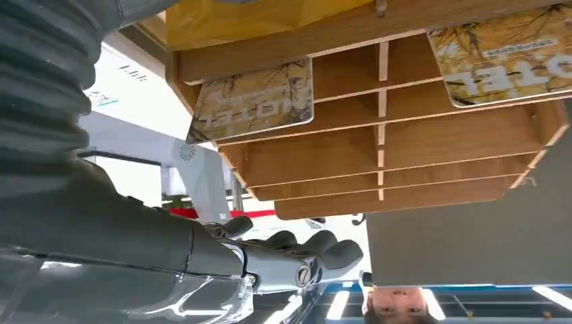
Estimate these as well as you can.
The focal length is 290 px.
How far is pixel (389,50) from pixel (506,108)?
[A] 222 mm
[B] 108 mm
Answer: B
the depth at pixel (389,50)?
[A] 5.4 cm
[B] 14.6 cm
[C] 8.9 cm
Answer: B
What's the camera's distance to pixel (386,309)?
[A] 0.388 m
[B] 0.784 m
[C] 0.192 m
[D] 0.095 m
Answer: B
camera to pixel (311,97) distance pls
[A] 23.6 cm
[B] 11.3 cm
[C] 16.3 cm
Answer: B
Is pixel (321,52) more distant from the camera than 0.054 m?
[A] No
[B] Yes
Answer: B
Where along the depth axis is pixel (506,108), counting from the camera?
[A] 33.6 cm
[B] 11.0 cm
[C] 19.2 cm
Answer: C
